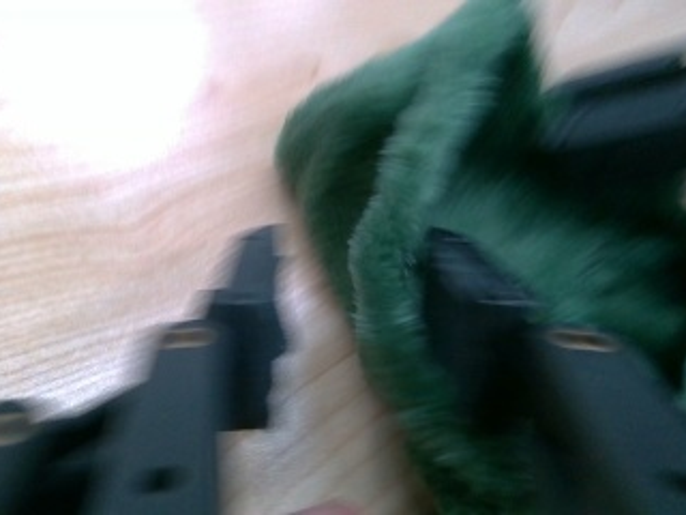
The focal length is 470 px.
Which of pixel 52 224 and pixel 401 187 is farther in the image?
pixel 52 224

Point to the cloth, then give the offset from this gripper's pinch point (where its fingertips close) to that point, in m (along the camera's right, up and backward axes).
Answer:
(386, 245), offset (0.008, 0.010, 0.022)

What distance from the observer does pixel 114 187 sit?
0.427ft

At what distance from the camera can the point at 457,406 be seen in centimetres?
8.3

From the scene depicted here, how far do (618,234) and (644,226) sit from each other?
12mm

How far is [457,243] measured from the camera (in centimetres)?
9.3

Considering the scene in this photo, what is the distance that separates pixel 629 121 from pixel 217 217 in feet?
0.347

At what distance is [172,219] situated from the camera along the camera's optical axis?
130 millimetres

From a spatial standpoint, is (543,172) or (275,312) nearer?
(275,312)

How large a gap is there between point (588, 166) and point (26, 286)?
139 mm

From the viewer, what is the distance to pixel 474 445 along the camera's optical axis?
0.274ft

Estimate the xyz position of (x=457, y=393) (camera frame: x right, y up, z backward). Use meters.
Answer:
(0.020, -0.024, -0.083)

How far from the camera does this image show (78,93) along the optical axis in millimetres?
145

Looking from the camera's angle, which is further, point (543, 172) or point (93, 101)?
point (93, 101)

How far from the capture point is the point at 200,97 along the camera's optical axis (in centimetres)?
15.9

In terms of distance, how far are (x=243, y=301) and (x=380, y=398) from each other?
0.189 ft

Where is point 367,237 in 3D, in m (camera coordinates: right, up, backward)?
(0.005, 0.004, -0.094)

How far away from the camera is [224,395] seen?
66mm
